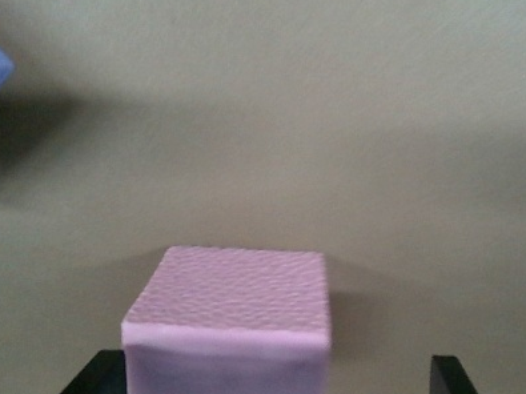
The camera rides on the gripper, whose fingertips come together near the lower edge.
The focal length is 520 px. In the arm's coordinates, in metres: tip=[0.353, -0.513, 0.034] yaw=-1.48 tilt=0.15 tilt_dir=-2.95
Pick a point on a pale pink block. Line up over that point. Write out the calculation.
Pale pink block: at (225, 333)
Spot straight below the gripper: (279, 380)
Offset right in the picture ≈ -0.014 m
Offset up in the picture ≈ 0.027 m
Picture right, in the arm's axes = (cos(yaw), sin(yaw)) = (cos(-1.48), sin(-1.48)) = (0.091, -0.996)
Picture up, in the arm's axes = (-sin(yaw), cos(yaw)) = (0.996, 0.091)
Move = offset right * picture right + offset up * picture up = -0.014 * (0.091, -0.996) + 0.027 * (0.996, 0.091) = (0.026, 0.016) m
New position = tip + move = (0.353, -0.513) + (0.026, 0.016) = (0.379, -0.497) m
Distance to move = sqrt(0.026^2 + 0.016^2) = 0.031 m
Lined up to begin with (within 0.02 m)? 0.031 >= 0.02, so no
